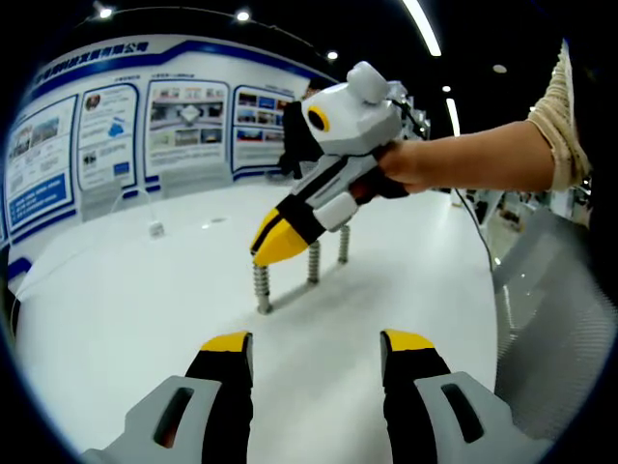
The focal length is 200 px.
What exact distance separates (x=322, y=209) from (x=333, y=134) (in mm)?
69

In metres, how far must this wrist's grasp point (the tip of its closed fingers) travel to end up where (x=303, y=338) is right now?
0.069

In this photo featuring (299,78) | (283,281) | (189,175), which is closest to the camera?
(283,281)

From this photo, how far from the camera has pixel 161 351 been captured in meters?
0.130

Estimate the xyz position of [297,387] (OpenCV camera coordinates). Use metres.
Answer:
(-0.011, 0.114, 0.125)

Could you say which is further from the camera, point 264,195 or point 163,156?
point 163,156

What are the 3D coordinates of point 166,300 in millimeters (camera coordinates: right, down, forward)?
(-181, 78, 198)

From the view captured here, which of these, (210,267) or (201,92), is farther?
(201,92)

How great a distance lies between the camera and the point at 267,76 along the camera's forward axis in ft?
6.701

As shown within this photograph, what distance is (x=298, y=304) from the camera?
0.718 ft

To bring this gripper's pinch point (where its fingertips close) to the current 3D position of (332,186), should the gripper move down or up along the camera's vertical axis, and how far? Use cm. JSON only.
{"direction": "up", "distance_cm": 9.9}

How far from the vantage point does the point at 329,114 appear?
0.145m

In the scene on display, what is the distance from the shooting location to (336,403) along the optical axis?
11.1 cm

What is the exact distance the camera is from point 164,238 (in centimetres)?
37.1

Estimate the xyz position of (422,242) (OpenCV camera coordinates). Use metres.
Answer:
(0.243, 0.011, 0.406)

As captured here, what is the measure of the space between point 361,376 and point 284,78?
3169 mm

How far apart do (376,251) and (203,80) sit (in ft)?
8.025

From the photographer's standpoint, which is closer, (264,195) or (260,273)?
(260,273)

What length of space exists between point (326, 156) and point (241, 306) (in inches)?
7.51

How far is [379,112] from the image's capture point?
13.7 centimetres

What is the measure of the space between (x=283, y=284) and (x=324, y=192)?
14.4 centimetres

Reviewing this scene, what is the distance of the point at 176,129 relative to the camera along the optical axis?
1.529 metres

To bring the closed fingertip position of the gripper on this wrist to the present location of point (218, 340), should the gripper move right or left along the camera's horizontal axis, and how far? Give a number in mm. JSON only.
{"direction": "left", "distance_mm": 49}

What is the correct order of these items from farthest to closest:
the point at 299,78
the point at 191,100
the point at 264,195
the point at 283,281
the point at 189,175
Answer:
1. the point at 299,78
2. the point at 191,100
3. the point at 189,175
4. the point at 264,195
5. the point at 283,281

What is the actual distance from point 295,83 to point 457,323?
326.7cm

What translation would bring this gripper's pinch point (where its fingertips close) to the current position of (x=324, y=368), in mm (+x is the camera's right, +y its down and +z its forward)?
(7, 49, 27)

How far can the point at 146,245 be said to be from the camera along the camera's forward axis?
333 mm
